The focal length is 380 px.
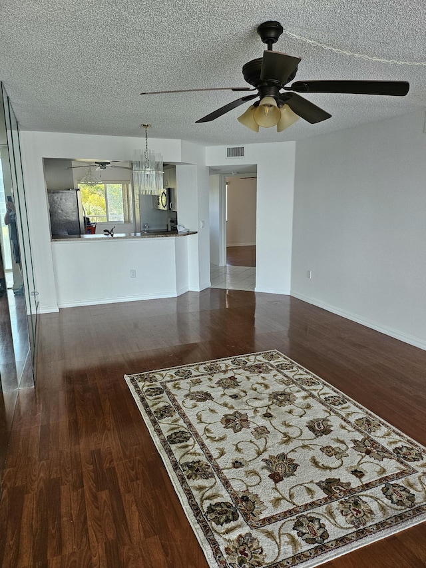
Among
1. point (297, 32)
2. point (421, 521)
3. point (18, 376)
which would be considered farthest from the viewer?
point (18, 376)

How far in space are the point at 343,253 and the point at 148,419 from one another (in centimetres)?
342

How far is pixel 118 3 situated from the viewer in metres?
1.79

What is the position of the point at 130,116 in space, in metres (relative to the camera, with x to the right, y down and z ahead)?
(-0.87, -1.75, 3.98)

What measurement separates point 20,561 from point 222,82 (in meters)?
3.18

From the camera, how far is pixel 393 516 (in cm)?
180

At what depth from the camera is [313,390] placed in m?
3.01

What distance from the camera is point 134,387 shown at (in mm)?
3064

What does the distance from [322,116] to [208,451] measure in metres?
2.16

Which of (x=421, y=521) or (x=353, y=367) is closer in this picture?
(x=421, y=521)

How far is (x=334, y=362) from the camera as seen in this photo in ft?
11.7

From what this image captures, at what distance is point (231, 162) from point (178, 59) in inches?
146

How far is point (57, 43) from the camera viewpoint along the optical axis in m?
2.22

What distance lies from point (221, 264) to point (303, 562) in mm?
7354

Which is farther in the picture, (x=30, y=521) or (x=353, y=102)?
(x=353, y=102)

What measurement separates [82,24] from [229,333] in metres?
3.16

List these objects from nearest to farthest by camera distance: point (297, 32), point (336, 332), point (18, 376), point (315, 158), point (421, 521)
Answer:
point (421, 521), point (297, 32), point (18, 376), point (336, 332), point (315, 158)

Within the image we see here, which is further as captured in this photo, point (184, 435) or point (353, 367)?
point (353, 367)

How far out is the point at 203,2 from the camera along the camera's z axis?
178cm

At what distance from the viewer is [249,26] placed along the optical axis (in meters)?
2.03

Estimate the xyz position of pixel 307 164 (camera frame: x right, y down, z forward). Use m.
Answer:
(1.37, -1.72, 5.49)

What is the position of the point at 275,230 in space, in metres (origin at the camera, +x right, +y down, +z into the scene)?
(1.00, -0.87, 6.11)

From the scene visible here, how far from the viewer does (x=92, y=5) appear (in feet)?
5.93
